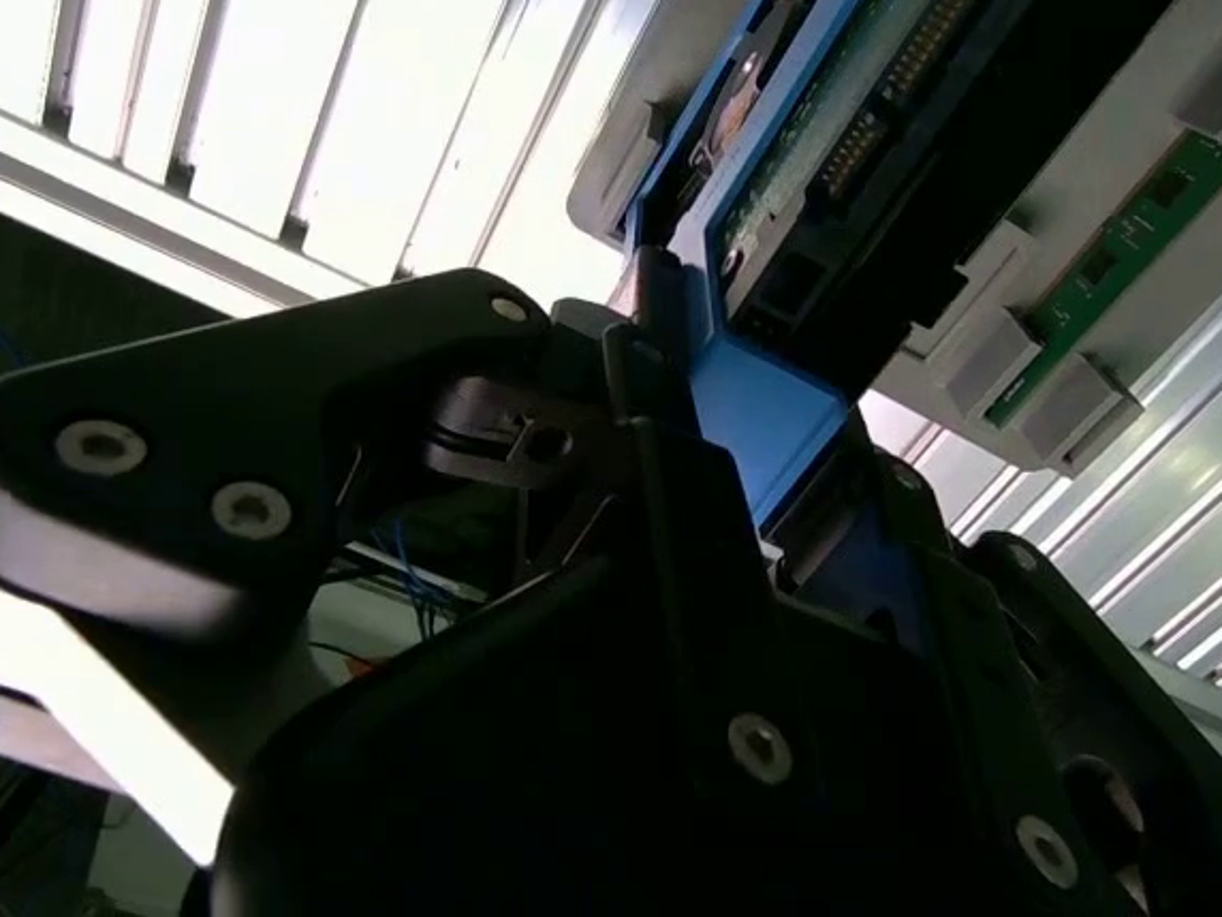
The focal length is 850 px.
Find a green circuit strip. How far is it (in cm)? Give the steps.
Pixel: (1199, 167)
Opposite edges: (1122, 206), (1166, 247)
Apparent size = √((1166 - 1122)² + (247 - 206)²) = 60 px
Actual size ≈ 1.9 cm
Distance from the camera = focal length × actual size / apparent size = 850 × 1.9 / 60 = 26.9 cm
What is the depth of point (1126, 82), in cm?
24.5
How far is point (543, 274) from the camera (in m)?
0.29
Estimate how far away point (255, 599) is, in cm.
6.4
